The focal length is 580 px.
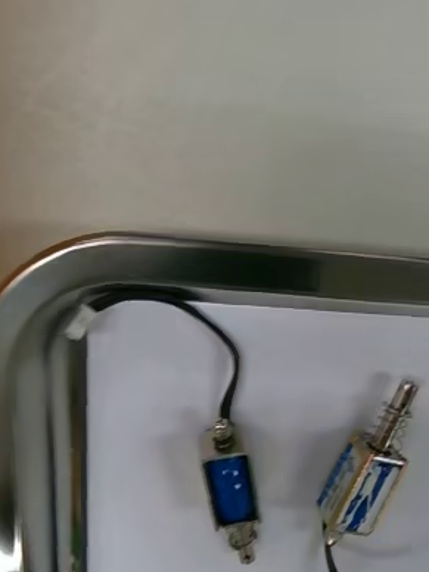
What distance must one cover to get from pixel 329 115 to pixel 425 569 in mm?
165

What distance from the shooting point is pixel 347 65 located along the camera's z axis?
15.5 cm

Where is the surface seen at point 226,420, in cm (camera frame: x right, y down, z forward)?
(0.4, 4.1, 17.2)

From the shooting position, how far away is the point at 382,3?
5.98 inches

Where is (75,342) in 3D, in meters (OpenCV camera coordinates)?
(-0.039, 0.016, 0.163)

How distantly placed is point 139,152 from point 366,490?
4.74 inches

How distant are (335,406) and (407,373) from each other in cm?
2.5

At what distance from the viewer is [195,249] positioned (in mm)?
135

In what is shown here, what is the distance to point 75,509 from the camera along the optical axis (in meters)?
0.181

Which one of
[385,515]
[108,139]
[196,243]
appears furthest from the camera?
[385,515]

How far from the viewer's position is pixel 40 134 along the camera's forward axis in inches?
6.09

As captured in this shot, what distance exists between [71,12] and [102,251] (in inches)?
2.38

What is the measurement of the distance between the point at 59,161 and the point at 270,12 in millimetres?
65

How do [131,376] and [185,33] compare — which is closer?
[185,33]

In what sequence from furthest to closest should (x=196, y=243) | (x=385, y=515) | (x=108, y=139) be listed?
(x=385, y=515) → (x=108, y=139) → (x=196, y=243)

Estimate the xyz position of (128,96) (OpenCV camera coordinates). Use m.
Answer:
(-0.022, -0.048, 0.154)

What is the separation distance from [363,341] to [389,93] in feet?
0.231

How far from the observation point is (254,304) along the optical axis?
0.169m

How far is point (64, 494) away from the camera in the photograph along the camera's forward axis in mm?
176

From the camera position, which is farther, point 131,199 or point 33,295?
point 131,199

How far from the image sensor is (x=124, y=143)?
157mm

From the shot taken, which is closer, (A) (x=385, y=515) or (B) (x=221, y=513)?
(B) (x=221, y=513)

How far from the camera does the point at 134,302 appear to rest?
16.6cm
